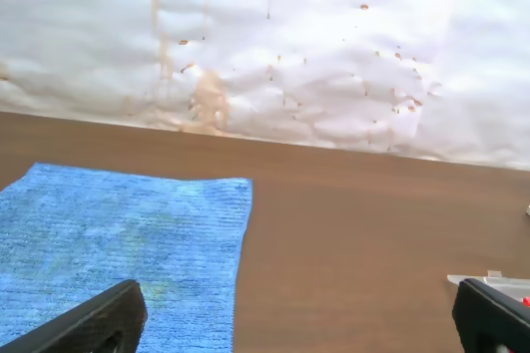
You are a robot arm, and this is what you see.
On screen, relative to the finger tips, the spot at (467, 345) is lower.
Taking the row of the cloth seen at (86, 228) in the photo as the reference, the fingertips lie below it.
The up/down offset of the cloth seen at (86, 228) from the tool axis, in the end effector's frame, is 5.1 inches down.
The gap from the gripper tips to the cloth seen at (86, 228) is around 13.4 inches.
